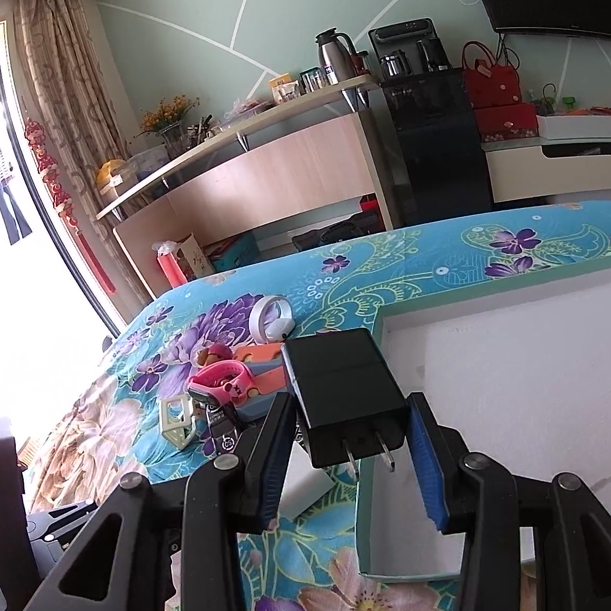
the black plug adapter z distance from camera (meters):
0.117
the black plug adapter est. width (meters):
0.037
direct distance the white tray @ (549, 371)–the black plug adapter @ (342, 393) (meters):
0.183
